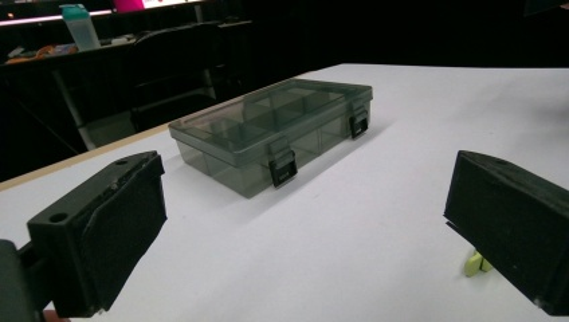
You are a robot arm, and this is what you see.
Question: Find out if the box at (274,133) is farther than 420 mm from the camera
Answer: no

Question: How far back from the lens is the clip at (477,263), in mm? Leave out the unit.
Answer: 157

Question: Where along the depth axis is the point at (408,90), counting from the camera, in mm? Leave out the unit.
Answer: 462

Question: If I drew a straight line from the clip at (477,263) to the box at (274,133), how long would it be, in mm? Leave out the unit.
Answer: 170

